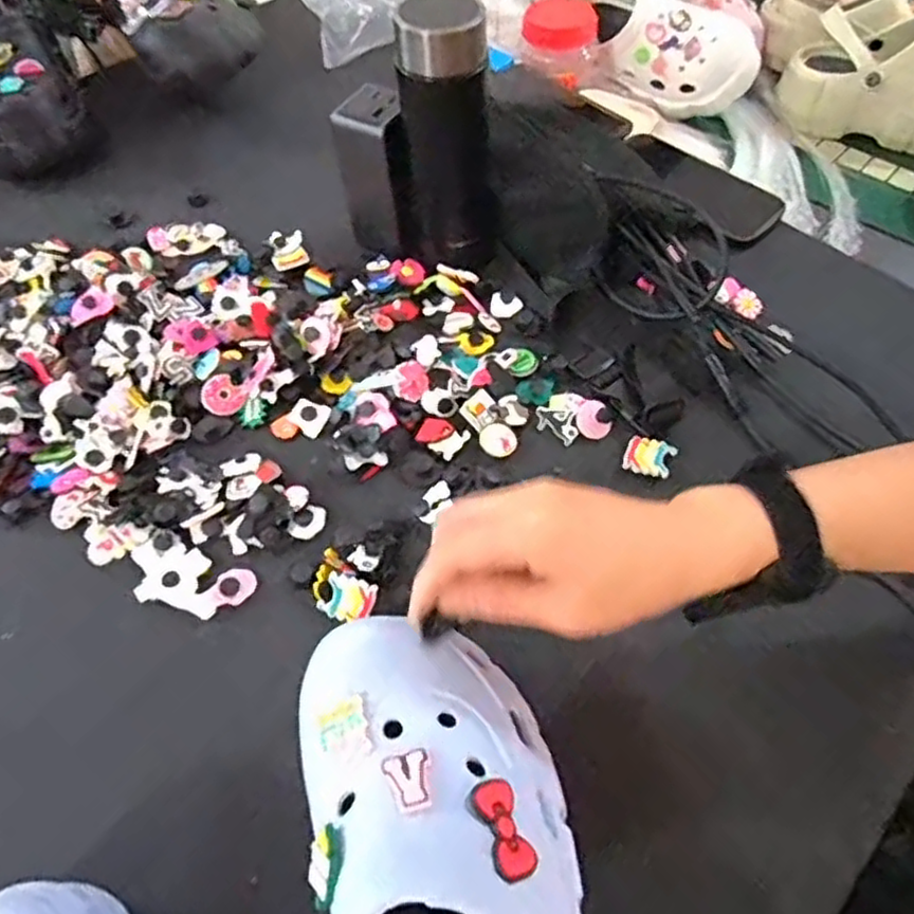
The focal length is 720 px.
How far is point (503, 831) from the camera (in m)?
0.276
